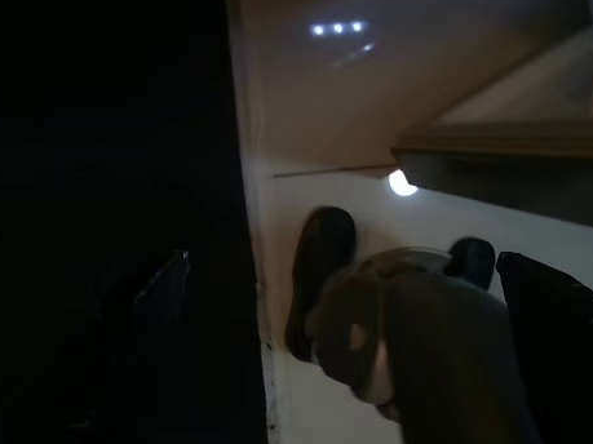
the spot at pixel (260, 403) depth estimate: 24.9 inches
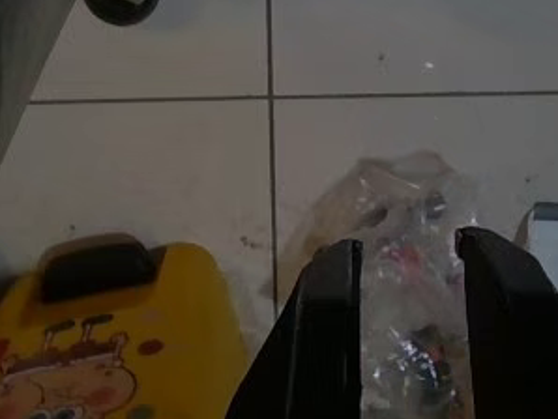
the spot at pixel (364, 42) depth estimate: 23.3 inches
